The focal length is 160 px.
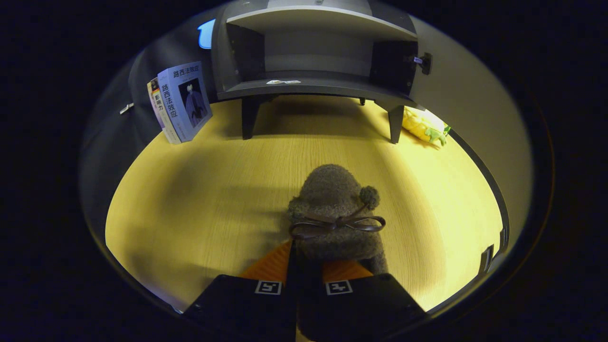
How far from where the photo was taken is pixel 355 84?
229 mm

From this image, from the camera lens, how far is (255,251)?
149mm

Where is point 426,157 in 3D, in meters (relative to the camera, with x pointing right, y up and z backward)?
(0.274, 0.051, -0.281)

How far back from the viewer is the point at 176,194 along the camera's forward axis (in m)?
0.196

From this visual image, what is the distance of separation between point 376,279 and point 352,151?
253 mm

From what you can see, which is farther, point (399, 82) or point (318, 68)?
point (318, 68)

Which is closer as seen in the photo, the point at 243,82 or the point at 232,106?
the point at 243,82

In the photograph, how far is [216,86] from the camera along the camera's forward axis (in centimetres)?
18.3

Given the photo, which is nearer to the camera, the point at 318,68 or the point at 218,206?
the point at 218,206

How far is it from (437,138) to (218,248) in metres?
0.479

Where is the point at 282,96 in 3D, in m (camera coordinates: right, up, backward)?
(-0.097, 0.364, -0.533)

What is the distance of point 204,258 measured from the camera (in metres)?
0.133

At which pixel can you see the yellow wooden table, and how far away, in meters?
(189, 209), 0.180 meters

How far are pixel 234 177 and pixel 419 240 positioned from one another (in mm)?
291

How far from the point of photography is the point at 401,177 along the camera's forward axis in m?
0.235

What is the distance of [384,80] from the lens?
0.297 metres

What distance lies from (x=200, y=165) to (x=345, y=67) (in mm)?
531

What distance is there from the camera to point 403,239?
15.8cm
